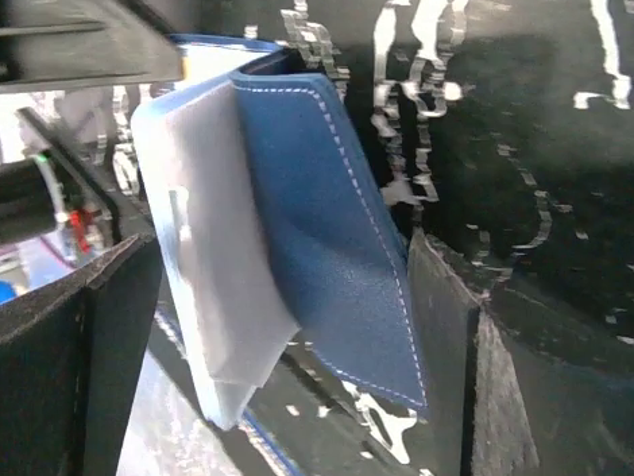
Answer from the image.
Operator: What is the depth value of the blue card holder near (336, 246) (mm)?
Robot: 170 millimeters
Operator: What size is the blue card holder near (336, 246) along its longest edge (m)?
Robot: 0.116 meters
